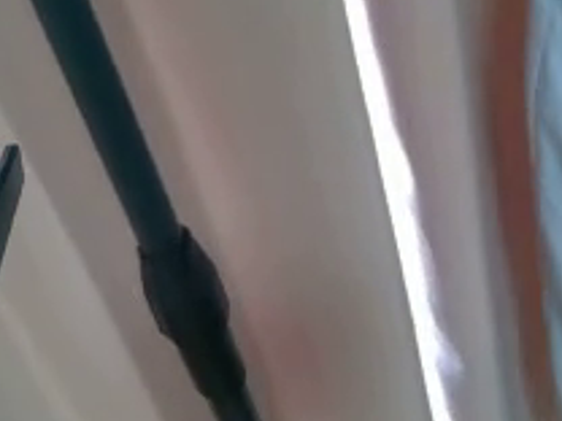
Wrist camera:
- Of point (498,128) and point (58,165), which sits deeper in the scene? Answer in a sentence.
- Point (498,128) is further away.
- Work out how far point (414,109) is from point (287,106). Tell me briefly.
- 0.080 m or so.
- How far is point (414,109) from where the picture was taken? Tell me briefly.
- Roughly 0.559 m.
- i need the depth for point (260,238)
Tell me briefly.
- Roughly 0.650 m from the viewpoint.
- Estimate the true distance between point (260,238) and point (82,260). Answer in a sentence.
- That's roughly 0.147 m.
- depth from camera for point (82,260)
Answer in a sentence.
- It's roughly 0.552 m from the lens.
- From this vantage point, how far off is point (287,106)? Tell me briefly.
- About 0.563 m.
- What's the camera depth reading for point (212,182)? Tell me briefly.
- Approximately 0.618 m.
